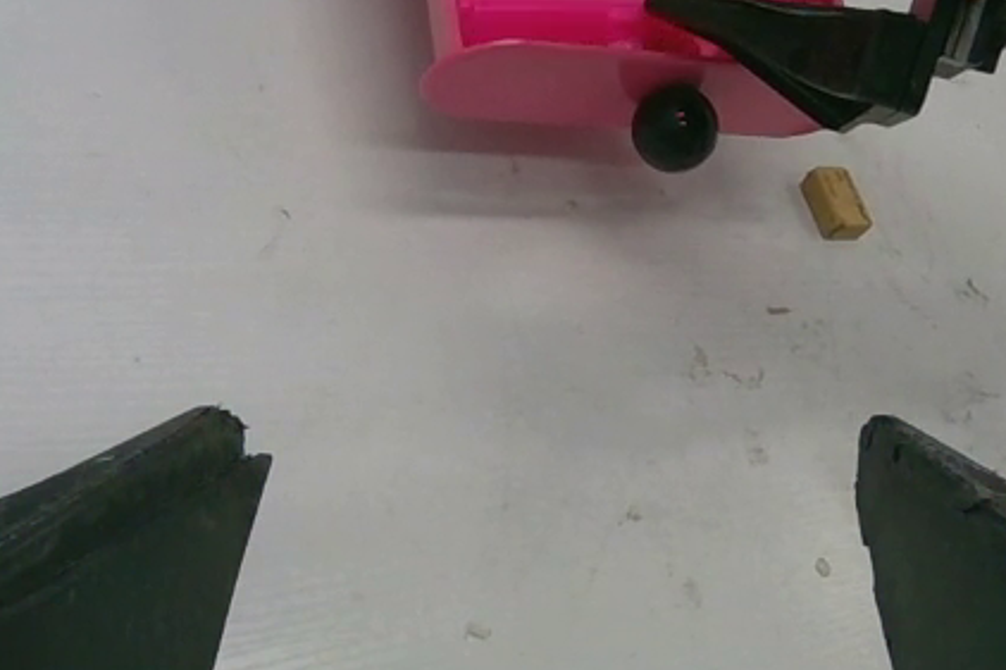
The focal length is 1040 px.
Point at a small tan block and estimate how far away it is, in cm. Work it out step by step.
Pixel: (830, 194)
Edges: (819, 167), (851, 238)
Apparent size = sqrt((851 - 819)^2 + (238 - 167)^2) = 78 px
Physical size ≈ 3.7 cm
Distance = focal length * physical size / apparent size = 1040 * 3.7 / 78 = 49.3 cm
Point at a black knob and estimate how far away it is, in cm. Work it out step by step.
Pixel: (675, 129)
Edges: (661, 89), (689, 170)
Apparent size = sqrt((689 - 661)^2 + (170 - 89)^2) = 86 px
Physical size ≈ 3.0 cm
Distance = focal length * physical size / apparent size = 1040 * 3.0 / 86 = 36.3 cm
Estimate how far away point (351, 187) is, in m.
0.374
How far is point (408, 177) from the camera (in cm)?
38.7
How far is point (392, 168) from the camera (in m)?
0.386
